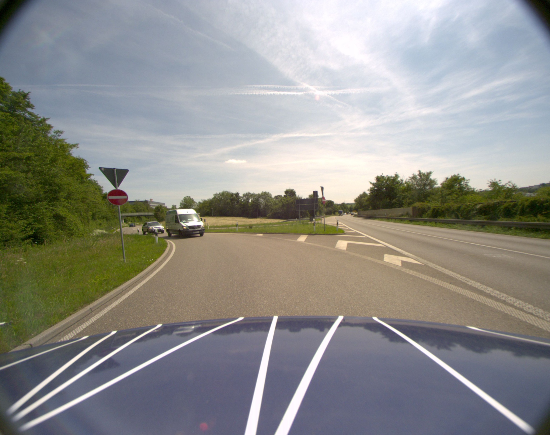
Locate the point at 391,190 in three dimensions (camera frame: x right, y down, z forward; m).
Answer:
(26.15, -6.52, 43.67)

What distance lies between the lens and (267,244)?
11.2 meters

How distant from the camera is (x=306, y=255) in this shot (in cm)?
778

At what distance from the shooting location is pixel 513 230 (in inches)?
468

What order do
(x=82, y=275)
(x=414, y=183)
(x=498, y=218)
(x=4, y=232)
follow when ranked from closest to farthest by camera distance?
(x=82, y=275)
(x=4, y=232)
(x=498, y=218)
(x=414, y=183)

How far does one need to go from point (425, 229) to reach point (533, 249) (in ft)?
31.5

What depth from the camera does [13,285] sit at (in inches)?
188

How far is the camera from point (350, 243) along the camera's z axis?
408 inches

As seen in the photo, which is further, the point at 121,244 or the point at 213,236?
the point at 213,236

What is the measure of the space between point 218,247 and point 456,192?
4272 centimetres

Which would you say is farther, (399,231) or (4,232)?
(399,231)

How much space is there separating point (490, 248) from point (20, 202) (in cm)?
2802

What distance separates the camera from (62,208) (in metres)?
17.8

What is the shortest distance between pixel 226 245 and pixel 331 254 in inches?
259

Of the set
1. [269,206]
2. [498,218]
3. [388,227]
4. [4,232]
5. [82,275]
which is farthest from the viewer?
[269,206]

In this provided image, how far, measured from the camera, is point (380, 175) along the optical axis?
49.3 metres

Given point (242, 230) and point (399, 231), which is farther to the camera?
point (242, 230)

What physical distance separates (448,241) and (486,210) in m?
8.17

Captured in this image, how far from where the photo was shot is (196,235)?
16600mm

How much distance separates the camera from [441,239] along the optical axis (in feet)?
36.6

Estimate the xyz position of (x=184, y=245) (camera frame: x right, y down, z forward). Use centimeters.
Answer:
(-603, 170, 1272)

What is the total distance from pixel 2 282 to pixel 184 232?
10.9 m

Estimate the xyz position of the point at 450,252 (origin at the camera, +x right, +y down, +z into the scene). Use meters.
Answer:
(6.78, 1.29, 7.52)
